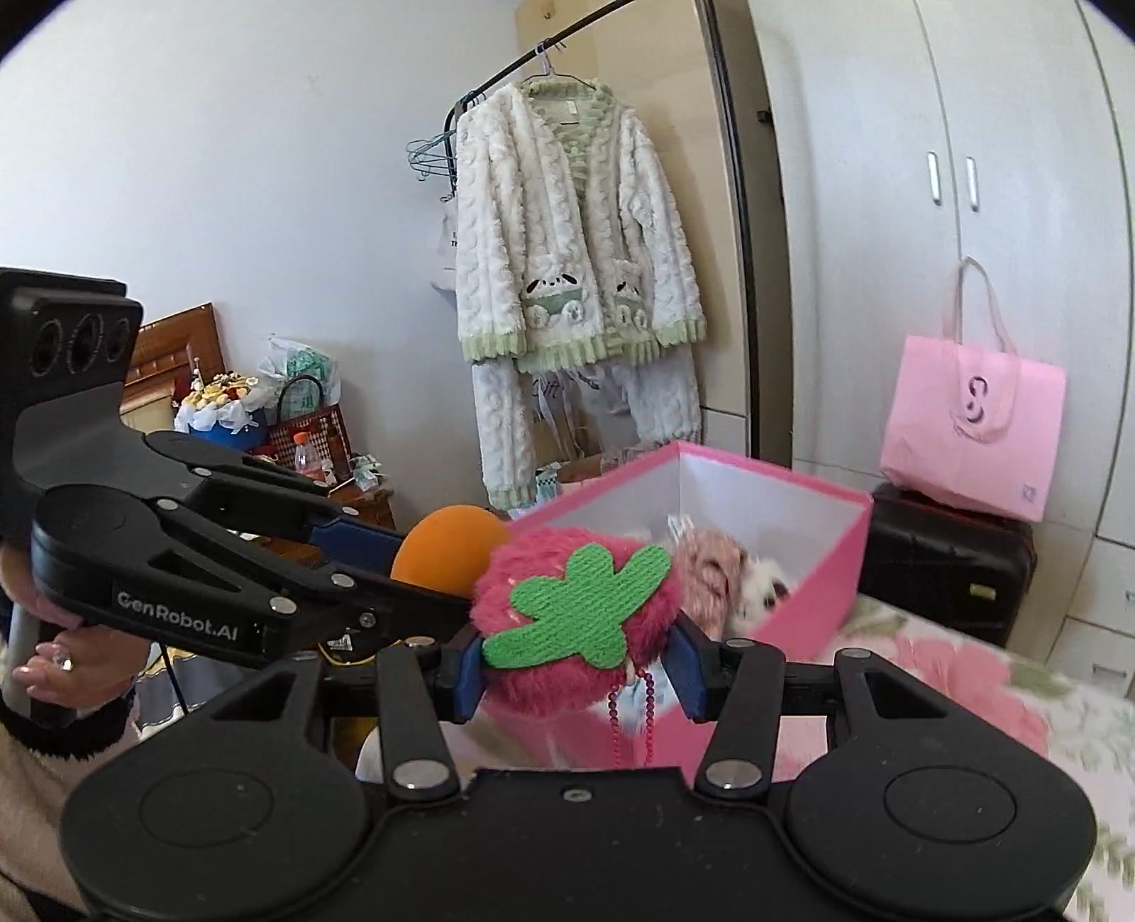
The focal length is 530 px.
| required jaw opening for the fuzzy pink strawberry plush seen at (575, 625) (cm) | 5.2 |
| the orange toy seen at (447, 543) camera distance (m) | 0.176 |
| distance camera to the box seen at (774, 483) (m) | 0.433 |
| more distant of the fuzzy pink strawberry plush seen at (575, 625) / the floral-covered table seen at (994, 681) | floral-covered table |
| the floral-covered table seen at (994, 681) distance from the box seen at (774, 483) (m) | 0.258 |
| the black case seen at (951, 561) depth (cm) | 68.2 |
